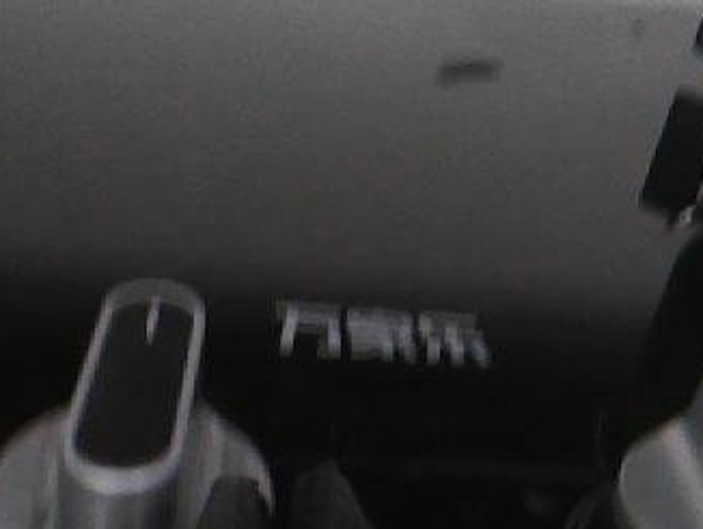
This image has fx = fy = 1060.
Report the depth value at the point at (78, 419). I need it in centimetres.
It's 13.9 centimetres away.
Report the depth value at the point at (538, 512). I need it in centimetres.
It's 19.7 centimetres away.
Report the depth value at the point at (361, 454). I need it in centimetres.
It's 20.3 centimetres away.
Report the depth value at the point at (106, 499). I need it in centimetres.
It's 13.2 centimetres away.
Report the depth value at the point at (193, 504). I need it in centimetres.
It's 14.8 centimetres away.
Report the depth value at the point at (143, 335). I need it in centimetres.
It's 15.7 centimetres away.
